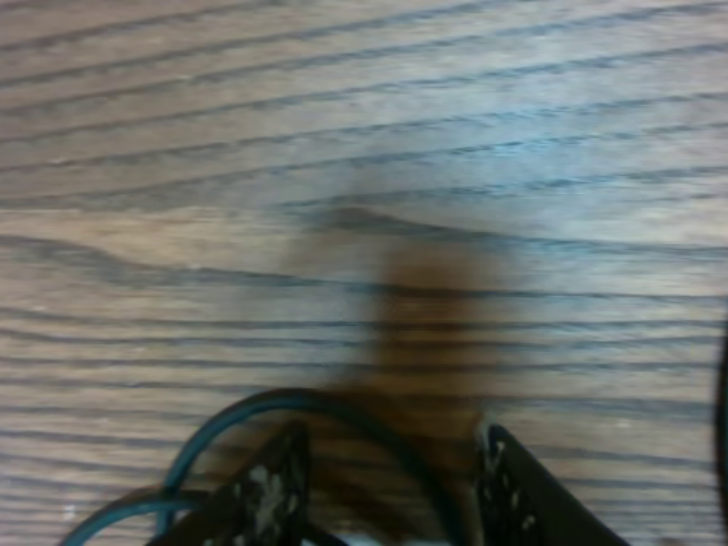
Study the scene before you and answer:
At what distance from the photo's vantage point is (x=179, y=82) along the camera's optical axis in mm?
104

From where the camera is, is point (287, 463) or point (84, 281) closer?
point (287, 463)

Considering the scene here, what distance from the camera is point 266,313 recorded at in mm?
102

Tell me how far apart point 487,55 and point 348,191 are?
0.038 metres

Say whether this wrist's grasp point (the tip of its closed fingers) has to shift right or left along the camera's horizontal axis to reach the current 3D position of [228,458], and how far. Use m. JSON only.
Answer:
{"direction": "left", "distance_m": 0.034}

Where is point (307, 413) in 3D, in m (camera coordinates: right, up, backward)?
(-0.011, -0.028, -0.101)

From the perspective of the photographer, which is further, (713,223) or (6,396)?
(6,396)

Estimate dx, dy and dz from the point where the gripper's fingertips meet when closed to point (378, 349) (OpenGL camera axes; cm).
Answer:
(-0.3, 1.9, -0.4)

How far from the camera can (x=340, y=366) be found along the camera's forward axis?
0.100 meters

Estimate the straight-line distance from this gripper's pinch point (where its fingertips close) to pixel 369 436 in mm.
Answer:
7

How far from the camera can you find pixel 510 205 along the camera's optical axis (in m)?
0.095

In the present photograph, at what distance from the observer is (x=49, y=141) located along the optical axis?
10.9cm

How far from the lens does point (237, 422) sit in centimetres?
10.3

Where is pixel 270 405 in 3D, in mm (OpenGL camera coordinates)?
(-19, -27, -102)

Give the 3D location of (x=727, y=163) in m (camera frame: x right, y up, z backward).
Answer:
(0.069, 0.021, -0.088)

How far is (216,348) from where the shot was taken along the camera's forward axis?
0.340ft

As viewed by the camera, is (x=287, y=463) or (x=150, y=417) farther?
(x=150, y=417)

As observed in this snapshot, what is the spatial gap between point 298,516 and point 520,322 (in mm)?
54

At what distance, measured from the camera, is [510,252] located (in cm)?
9.5

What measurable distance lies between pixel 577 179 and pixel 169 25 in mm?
89

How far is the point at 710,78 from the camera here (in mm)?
89

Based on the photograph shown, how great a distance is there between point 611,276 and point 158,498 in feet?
0.337

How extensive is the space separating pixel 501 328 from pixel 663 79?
0.057 metres

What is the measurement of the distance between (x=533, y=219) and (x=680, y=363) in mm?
40
